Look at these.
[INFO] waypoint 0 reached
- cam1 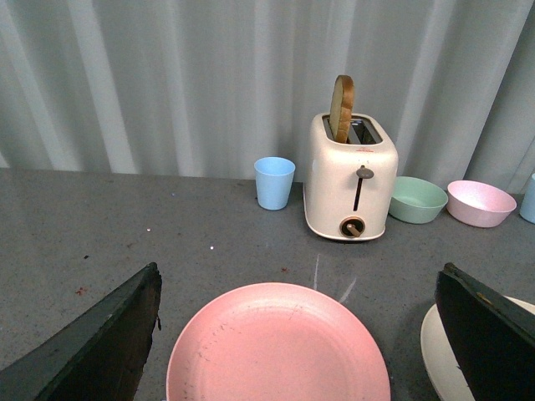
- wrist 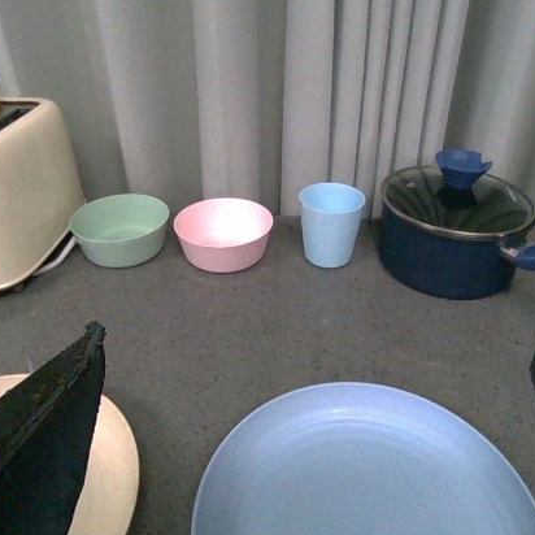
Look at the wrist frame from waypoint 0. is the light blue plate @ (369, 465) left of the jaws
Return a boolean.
False
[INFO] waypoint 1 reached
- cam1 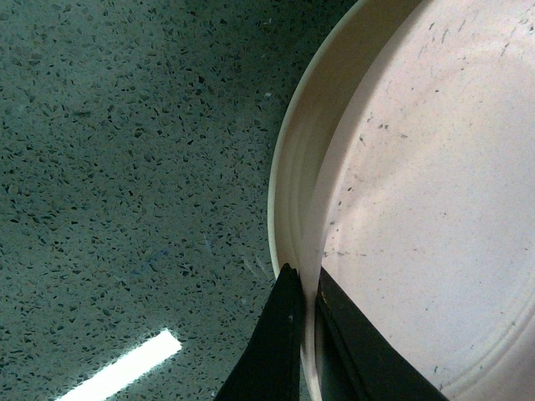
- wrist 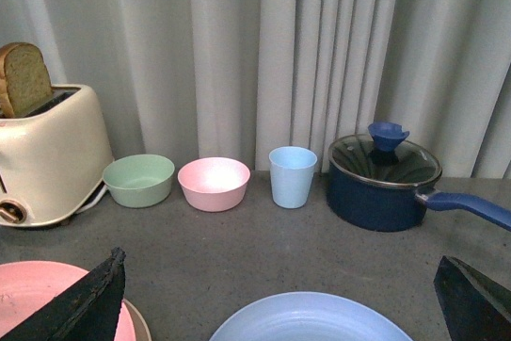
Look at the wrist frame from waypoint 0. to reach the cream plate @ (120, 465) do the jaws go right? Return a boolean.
False
